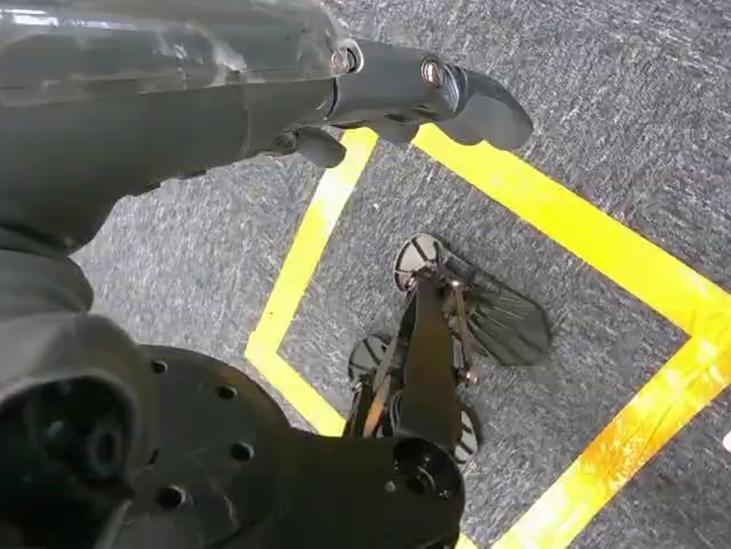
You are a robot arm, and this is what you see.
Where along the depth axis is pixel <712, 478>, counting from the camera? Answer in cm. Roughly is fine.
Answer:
41 cm
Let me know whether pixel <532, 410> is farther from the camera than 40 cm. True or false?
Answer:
true
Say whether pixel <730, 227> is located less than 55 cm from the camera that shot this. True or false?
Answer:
true
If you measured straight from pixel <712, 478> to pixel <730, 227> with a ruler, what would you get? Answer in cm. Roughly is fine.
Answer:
22 cm
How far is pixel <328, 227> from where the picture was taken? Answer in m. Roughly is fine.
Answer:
0.61 m
